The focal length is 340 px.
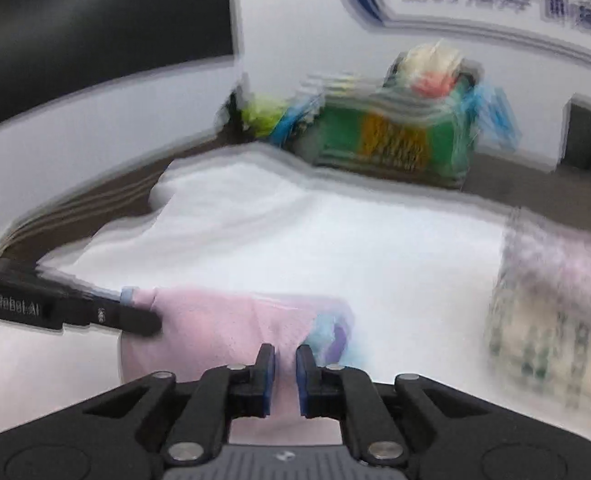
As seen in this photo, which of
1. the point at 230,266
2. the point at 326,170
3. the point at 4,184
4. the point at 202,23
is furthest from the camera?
the point at 202,23

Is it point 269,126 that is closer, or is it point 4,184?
point 269,126

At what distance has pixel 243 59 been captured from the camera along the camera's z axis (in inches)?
95.01

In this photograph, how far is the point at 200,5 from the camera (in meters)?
1.908

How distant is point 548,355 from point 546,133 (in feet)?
7.727

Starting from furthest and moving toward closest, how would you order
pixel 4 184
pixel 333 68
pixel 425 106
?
pixel 333 68 > pixel 4 184 > pixel 425 106

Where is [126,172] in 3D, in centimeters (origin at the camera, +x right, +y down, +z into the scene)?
(-37.3, -15.8, 68.1)

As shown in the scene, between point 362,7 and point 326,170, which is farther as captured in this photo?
point 362,7

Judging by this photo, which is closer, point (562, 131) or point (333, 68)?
point (562, 131)

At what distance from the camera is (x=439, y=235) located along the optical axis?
1.213 ft

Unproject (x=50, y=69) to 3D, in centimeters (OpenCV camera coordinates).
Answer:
(-131.1, -97.0, 132.4)

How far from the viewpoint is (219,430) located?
0.062 metres

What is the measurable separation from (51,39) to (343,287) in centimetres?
201.9

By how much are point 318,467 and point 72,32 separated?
2160 mm

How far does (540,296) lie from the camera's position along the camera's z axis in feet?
0.638

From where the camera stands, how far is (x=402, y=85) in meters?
0.500

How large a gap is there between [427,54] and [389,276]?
1.603 meters

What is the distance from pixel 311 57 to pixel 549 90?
6.214 ft

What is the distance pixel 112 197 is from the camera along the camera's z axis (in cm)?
55.8

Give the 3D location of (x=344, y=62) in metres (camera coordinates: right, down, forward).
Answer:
(0.399, -1.444, 2.468)

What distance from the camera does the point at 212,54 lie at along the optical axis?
2.150 metres

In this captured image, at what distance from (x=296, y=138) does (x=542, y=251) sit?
621mm

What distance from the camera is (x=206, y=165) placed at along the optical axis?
0.458 metres
